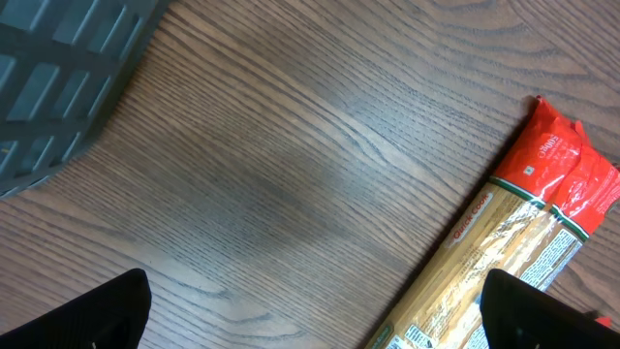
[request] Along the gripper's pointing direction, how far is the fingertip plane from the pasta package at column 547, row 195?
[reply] about 11.9 cm
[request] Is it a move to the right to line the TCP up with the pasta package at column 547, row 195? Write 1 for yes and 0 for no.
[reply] 1
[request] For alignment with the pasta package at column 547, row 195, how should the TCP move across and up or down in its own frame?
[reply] right 16.5 cm, then down 3.6 cm
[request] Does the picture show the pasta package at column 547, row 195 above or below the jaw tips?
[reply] above
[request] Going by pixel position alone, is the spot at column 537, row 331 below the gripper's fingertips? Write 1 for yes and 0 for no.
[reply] 1
